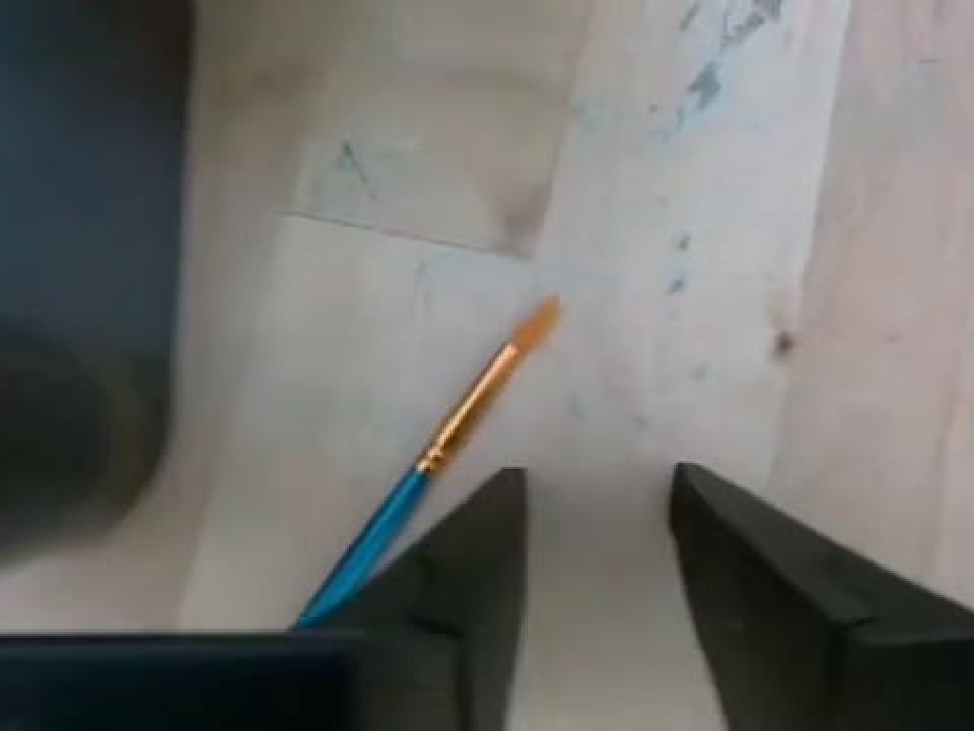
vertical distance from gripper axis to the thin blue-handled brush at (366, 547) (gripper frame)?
down by 0.6 cm
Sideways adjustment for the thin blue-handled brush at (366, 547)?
left by 3.6 cm
